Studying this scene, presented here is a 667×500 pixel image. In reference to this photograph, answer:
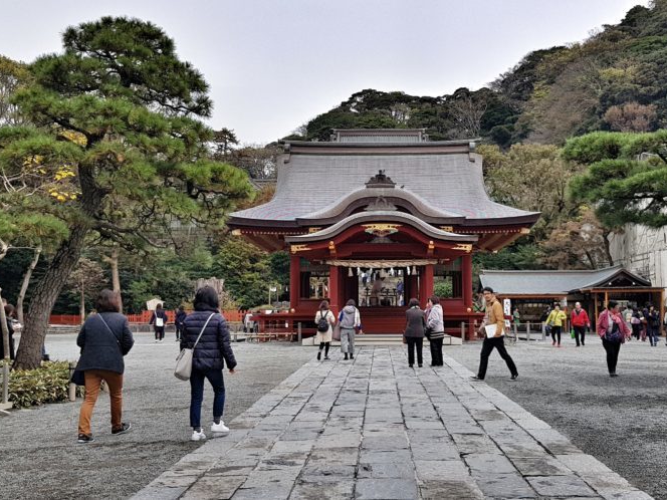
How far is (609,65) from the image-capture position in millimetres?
57820

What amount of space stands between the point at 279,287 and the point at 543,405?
87.5 feet

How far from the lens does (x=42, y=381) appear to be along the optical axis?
8.86 metres

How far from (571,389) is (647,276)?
90.2 feet

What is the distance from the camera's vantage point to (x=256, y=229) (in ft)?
70.1

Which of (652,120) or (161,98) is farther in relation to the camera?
(652,120)

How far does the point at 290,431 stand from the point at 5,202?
638 centimetres

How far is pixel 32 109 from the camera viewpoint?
9.06 metres

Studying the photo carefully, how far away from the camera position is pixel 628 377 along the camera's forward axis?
10327mm

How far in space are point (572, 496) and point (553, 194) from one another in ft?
106

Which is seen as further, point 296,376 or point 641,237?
point 641,237

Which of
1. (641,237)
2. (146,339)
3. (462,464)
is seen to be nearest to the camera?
(462,464)

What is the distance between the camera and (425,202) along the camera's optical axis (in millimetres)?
21687

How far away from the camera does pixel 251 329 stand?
87.2 ft

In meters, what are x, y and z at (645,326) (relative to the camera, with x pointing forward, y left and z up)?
(23.76, -11.84, -2.92)

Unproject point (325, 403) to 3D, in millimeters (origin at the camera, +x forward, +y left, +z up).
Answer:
(7775, 81, -1824)

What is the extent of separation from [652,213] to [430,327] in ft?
14.2

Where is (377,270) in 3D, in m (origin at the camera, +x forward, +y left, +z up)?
(23.39, -1.60, -0.74)

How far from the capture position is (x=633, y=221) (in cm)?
1046

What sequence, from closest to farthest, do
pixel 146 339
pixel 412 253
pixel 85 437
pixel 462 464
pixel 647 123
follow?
pixel 462 464, pixel 85 437, pixel 412 253, pixel 146 339, pixel 647 123

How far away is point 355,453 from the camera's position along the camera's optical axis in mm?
5016

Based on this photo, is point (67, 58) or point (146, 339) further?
point (146, 339)

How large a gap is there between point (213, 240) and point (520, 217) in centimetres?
2370
